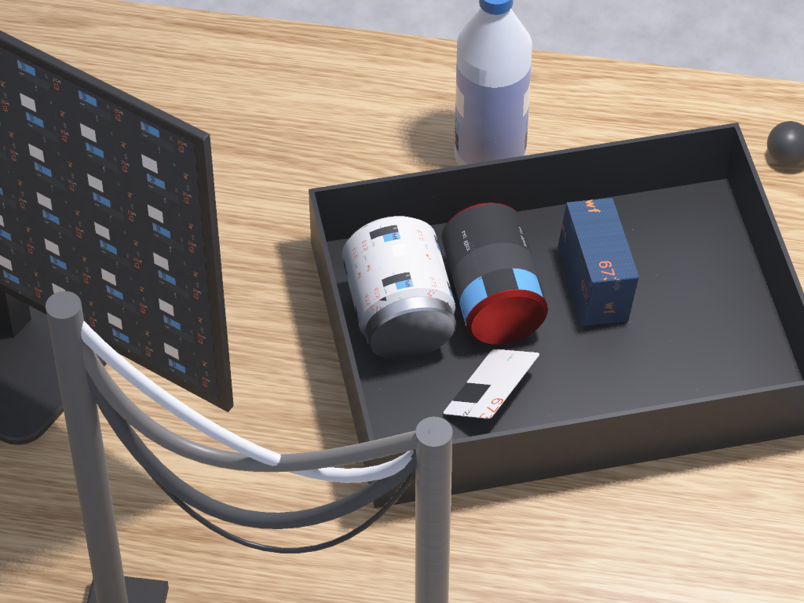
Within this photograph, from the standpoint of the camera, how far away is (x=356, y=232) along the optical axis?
90.75 inches

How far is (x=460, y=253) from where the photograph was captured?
2.312 metres

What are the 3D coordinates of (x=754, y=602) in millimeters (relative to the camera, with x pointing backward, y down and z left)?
(-2160, 249, -292)

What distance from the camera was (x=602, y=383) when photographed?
2.297m

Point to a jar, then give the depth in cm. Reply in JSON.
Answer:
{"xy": [400, 287], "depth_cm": 225.5}

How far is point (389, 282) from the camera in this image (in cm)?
226.0

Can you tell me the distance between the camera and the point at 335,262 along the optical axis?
7.818ft

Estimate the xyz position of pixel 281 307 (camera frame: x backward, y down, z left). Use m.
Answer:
(-2.354, 0.005, 0.109)

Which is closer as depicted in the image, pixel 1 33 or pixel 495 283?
pixel 1 33

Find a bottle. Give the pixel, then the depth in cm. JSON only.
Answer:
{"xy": [492, 85], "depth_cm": 234.7}

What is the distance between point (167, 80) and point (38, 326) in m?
0.325

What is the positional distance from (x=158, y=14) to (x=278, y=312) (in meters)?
0.397

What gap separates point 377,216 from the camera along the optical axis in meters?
2.385

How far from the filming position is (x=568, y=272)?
2.362m

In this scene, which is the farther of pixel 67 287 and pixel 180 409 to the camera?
pixel 67 287

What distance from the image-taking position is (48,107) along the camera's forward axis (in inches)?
78.60

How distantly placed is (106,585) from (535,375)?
1.510 feet

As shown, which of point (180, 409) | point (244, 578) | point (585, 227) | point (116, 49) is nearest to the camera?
point (180, 409)

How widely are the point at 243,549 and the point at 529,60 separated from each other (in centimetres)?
51.8
